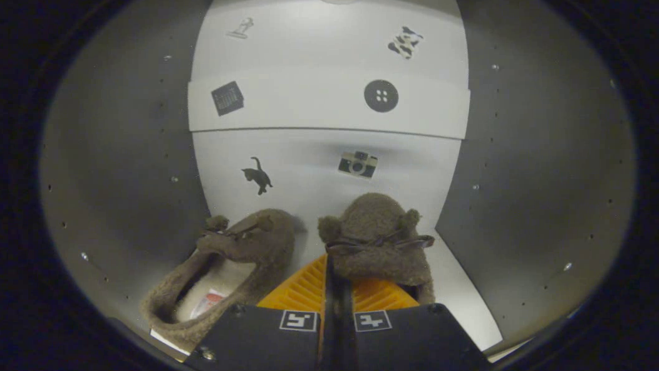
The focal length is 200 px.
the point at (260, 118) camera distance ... 20.9 centimetres.
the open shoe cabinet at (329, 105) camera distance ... 20.4 centimetres.
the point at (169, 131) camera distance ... 16.2 centimetres.
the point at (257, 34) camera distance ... 15.9 centimetres.
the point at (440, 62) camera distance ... 17.4 centimetres.
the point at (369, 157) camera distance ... 23.3 centimetres.
